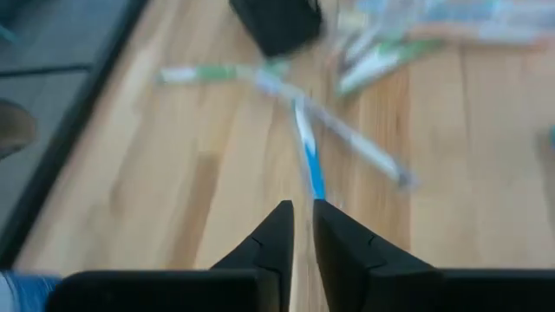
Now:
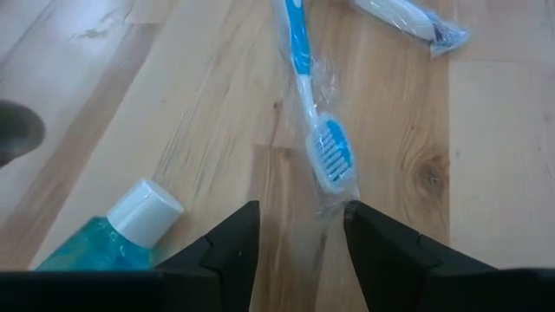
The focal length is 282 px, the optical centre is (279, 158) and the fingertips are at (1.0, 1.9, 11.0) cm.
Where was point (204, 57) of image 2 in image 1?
[255, 186]
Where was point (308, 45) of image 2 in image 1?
[323, 184]
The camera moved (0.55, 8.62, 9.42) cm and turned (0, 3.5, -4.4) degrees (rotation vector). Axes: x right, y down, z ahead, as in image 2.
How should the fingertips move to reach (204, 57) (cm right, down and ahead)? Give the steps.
In image 1: (255, 186)
Lens distortion: small
With the camera's turn undone = (255, 186) rotated by (0, -3.5, 4.4) degrees = (235, 184)
Shift in y = 184 - 57 = 127 px
Pixels from centre = 184 - 158 = 26 px
Depth = (focal length * move down - pixels from centre * move ahead) / shift = (282 * 8.62 - 26 * 9.42) / 127 = (2430.84 - 244.92) / 127 = 2185.92 / 127 = 17.2 cm
Right of the camera = (x - centre x) * depth / focal length = (204 - 279) * 17.2 / 282 = -4.6 cm
Down from the camera = (y - centre y) * depth / focal length = (57 - 158) * 17.2 / 282 = -6.2 cm
From the fingertips = (right, down, depth) - fingertips = (-4.6, -6.2, 17.2) - (1.0, 1.9, 11.0) = (-5.6, -8.1, 6.2) cm
Would the fingertips close on that exact spot? no
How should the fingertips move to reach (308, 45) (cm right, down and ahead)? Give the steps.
In image 1: (323, 184)
Lens distortion: small
With the camera's turn undone = (323, 184) rotated by (0, -3.5, 4.4) degrees = (303, 186)
Shift in y = 186 - 45 = 141 px
Pixels from centre = 186 - 158 = 28 px
Depth = (focal length * move down - pixels from centre * move ahead) / shift = (282 * 8.62 - 28 * 9.42) / 141 = (2430.84 - 263.76) / 141 = 2167.08 / 141 = 15.4 cm
Right of the camera = (x - centre x) * depth / focal length = (308 - 279) * 15.4 / 282 = 1.6 cm
Down from the camera = (y - centre y) * depth / focal length = (45 - 158) * 15.4 / 282 = -6.2 cm
From the fingertips = (right, down, depth) - fingertips = (1.6, -6.2, 15.4) - (1.0, 1.9, 11.0) = (0.6, -8.1, 4.4) cm
Would the fingertips close on that exact spot? no
